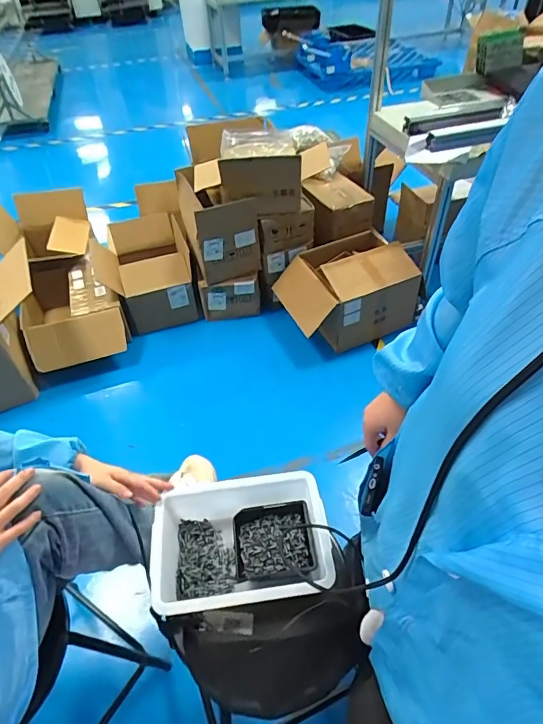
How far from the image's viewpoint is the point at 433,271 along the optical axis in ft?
5.193

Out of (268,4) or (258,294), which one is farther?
(268,4)

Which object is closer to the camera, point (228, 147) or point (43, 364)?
point (228, 147)

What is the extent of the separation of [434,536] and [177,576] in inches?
20.79

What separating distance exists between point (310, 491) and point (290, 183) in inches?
40.82

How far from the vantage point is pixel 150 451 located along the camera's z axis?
1593 millimetres

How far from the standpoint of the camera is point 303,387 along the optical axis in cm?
166.1

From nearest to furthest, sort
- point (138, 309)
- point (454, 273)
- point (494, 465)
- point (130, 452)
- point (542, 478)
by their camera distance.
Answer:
point (542, 478) < point (494, 465) < point (454, 273) < point (130, 452) < point (138, 309)

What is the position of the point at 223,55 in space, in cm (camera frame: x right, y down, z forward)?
(-25.8, -166.7, 246.2)

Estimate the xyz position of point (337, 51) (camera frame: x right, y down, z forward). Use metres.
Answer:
(0.338, -1.594, 2.327)

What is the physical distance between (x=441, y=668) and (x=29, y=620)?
52.7cm

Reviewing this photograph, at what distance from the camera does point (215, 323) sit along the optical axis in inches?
73.13

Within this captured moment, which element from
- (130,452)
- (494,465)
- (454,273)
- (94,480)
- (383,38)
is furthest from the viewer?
(130,452)

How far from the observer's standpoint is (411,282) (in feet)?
5.158

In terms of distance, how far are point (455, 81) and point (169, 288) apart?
114.2 centimetres

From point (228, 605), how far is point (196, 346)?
3.831 feet

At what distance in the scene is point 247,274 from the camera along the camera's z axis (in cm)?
173.4

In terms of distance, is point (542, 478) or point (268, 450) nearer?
point (542, 478)

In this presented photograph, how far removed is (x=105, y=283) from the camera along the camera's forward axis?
1.743m

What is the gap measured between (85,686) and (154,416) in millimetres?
801

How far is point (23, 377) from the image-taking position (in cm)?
153.1

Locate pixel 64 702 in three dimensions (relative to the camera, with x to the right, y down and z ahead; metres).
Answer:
(-0.463, 0.762, 1.014)

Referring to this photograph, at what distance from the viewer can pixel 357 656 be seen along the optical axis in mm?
663
